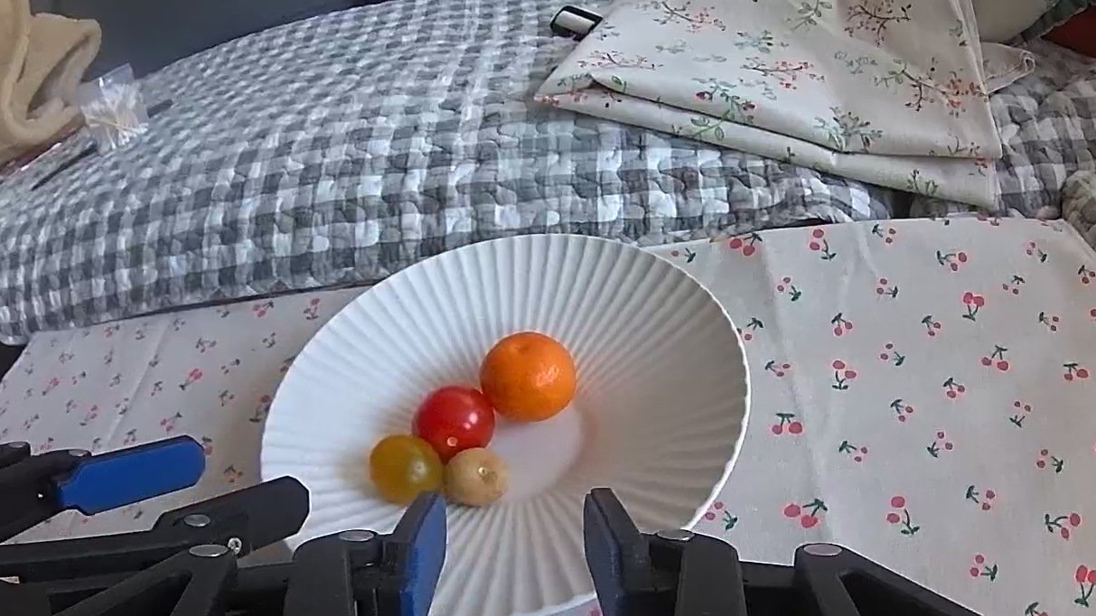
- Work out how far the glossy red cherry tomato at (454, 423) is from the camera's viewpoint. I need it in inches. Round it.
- Somewhere near 11 inches.
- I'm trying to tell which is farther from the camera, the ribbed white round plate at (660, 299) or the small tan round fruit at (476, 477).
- The ribbed white round plate, by depth.
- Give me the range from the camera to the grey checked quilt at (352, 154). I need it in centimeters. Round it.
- Close to 45 centimeters.
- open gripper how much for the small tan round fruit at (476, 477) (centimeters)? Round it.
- Best guess: 3 centimeters.
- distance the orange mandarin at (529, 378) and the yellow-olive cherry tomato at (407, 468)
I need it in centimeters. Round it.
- Close to 7 centimeters.
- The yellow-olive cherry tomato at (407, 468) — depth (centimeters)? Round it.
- About 27 centimeters.
